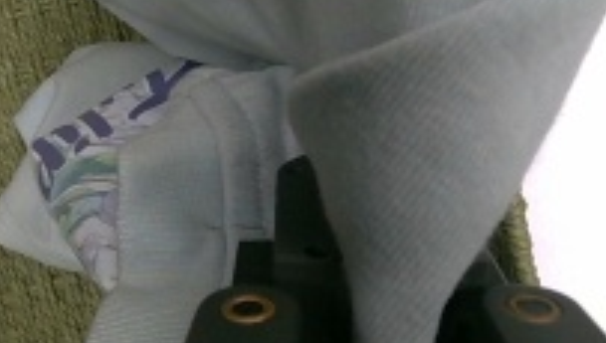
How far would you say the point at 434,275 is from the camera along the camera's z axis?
8.0 centimetres

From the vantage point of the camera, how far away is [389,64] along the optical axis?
0.250 ft

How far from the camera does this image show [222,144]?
138mm

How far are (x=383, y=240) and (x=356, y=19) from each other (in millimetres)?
29

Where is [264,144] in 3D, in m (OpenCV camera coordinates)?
(-0.008, -0.006, 0.139)

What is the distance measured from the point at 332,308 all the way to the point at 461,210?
21 mm

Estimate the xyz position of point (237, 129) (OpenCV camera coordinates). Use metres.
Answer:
(-0.014, -0.009, 0.140)

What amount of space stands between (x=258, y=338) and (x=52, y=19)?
0.254m

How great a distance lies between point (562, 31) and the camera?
79mm

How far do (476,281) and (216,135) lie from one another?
0.072 metres

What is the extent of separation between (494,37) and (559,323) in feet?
0.110

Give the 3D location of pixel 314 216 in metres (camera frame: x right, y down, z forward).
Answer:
(0.002, 0.007, 0.095)

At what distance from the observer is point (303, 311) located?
0.271 feet

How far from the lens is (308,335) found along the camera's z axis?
0.082m

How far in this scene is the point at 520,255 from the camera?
0.216m

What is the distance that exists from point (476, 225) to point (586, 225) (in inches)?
10.92

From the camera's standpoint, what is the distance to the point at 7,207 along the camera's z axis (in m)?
0.277

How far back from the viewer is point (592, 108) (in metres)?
0.321
